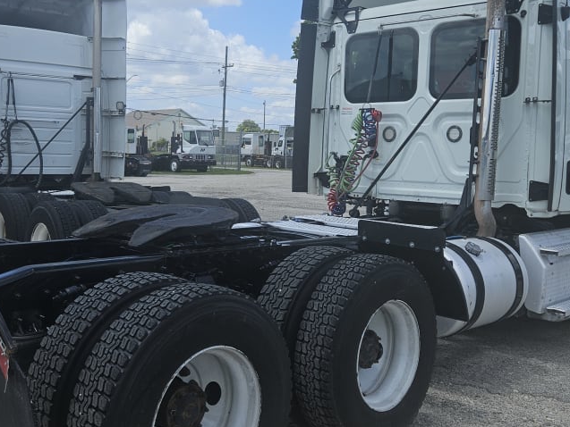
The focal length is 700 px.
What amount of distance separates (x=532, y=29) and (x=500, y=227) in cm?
160

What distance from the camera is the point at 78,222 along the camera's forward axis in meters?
6.65

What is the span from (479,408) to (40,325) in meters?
2.65

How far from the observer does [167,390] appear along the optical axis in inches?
107

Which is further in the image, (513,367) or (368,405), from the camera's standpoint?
(513,367)

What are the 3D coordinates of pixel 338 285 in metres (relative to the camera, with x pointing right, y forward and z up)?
(0.26, 3.44, -0.35)

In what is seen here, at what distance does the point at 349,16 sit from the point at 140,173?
25.6m

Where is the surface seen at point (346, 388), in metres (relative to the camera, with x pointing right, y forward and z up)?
(0.29, 3.36, -0.82)

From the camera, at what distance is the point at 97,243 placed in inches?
154

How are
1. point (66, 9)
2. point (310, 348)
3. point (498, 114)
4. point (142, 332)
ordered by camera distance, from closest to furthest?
point (142, 332) < point (310, 348) < point (498, 114) < point (66, 9)

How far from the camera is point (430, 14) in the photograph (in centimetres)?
563

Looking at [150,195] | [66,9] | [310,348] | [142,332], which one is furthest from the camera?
[66,9]

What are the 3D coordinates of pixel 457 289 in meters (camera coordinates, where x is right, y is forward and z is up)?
(1.07, 4.42, -0.47)

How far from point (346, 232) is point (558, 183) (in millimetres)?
1751

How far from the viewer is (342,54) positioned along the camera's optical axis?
620 cm

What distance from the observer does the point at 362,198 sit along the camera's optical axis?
6.19 m

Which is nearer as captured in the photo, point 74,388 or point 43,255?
point 74,388

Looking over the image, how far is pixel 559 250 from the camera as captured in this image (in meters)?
5.30

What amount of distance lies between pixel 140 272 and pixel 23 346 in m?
0.66

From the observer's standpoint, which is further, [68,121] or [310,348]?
[68,121]

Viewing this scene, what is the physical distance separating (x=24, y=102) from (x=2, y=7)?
1.25m

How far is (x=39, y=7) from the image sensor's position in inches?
360

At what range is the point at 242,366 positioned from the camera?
2873 mm
